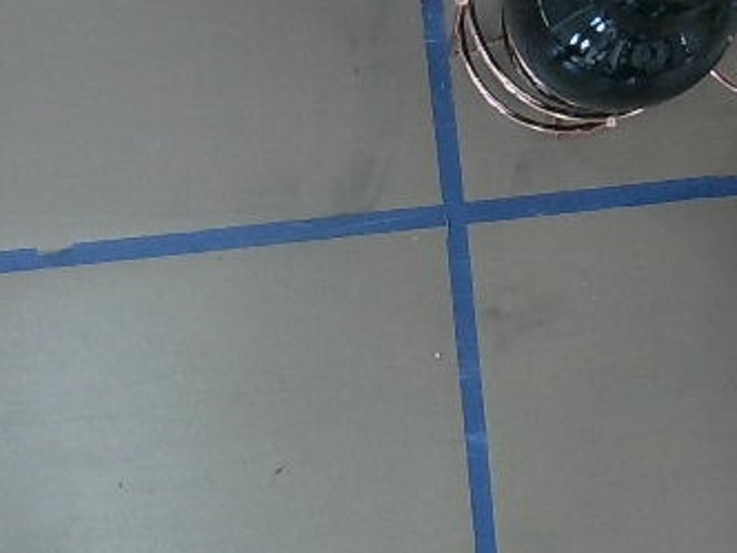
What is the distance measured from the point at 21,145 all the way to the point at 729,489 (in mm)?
359

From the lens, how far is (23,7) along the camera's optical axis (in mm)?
467

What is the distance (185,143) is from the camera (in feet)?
1.53

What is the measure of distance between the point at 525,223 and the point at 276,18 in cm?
14.2

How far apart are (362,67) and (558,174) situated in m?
0.10

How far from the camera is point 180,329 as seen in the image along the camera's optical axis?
1.555 feet

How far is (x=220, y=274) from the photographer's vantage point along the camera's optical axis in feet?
1.54

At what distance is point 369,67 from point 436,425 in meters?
0.16

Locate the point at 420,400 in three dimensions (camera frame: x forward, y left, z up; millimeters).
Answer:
(469, -24, -57)

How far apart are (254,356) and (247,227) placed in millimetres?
59

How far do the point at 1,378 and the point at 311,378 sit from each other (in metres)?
0.14

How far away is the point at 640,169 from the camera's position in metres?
0.46

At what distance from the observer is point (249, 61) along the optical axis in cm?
46.2

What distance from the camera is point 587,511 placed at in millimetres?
469

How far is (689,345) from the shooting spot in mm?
460

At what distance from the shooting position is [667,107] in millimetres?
452

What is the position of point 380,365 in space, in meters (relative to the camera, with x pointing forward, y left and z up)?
(0.469, -0.006, -0.041)

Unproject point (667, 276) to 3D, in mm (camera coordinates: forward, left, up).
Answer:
(458, -135, 0)

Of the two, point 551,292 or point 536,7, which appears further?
point 551,292

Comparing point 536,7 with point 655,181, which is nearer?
point 536,7

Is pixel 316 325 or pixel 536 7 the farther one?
pixel 316 325
